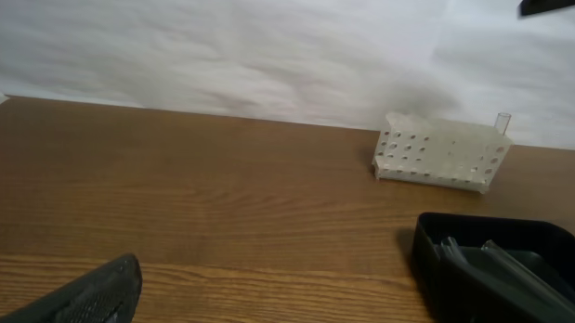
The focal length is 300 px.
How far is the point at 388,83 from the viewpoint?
599 mm

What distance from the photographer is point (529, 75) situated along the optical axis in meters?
0.59

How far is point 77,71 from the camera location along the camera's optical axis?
582 millimetres

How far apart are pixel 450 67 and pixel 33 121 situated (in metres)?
0.77

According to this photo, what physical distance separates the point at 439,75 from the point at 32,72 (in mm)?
800

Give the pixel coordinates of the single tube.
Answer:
(503, 122)

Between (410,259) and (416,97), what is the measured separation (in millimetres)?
385

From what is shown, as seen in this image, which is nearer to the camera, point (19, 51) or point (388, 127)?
point (388, 127)

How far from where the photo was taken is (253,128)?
59.2 centimetres

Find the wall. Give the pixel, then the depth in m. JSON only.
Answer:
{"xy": [227, 50], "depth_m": 0.565}

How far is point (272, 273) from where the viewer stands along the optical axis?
1.000ft

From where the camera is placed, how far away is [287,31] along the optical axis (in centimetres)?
54.9

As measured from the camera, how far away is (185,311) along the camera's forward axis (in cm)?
26.1

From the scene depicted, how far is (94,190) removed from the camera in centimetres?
38.3

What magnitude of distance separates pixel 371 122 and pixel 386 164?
186 millimetres

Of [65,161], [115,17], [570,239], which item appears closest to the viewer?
[570,239]

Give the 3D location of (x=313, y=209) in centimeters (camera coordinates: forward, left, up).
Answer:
(40.1, -3.5, -6.4)

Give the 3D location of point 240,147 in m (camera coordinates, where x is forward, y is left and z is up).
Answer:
(0.524, 0.082, 0.025)

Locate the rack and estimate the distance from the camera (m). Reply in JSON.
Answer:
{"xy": [438, 154], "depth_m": 0.469}

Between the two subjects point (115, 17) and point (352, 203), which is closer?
point (352, 203)
